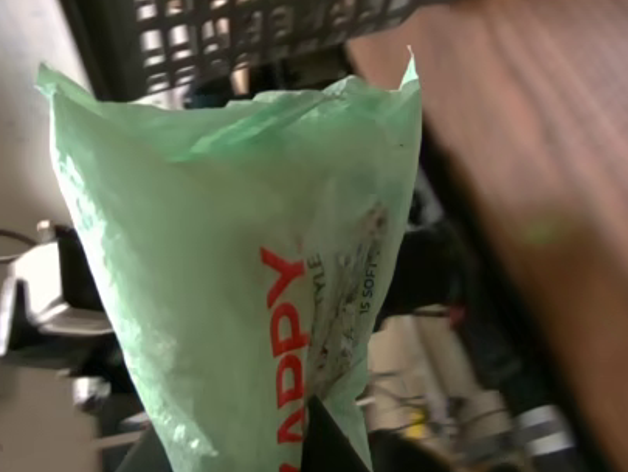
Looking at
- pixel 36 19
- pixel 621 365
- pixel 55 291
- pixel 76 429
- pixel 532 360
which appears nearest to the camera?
pixel 55 291

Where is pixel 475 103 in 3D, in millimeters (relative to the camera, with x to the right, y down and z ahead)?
(121, -101, 400)

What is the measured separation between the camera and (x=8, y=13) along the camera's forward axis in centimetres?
214.4

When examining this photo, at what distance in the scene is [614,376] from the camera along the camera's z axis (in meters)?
0.32

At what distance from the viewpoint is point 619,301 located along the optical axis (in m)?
0.30

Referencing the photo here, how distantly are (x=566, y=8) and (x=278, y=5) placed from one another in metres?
0.17

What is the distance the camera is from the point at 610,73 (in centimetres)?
27.9

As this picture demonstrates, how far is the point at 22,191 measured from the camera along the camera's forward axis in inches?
118.57

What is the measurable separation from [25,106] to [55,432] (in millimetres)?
2560

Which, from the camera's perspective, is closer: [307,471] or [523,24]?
[307,471]

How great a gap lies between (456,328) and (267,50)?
10.32 inches

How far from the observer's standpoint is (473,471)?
0.41 m

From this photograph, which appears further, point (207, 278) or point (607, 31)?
point (607, 31)

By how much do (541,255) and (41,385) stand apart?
4.34 meters

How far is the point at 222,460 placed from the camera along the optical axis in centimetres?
7.2

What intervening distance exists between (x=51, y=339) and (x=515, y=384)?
31.7 centimetres

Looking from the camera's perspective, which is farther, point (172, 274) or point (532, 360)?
point (532, 360)

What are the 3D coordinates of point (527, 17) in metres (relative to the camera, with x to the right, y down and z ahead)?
(0.131, -0.136, 0.328)

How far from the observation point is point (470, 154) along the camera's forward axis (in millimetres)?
422

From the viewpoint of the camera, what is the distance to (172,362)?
7.1 centimetres

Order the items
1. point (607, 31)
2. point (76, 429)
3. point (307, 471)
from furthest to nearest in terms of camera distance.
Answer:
point (76, 429)
point (607, 31)
point (307, 471)

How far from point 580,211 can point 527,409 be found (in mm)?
138

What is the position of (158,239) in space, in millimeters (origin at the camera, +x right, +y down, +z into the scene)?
(-23, 1, 71)
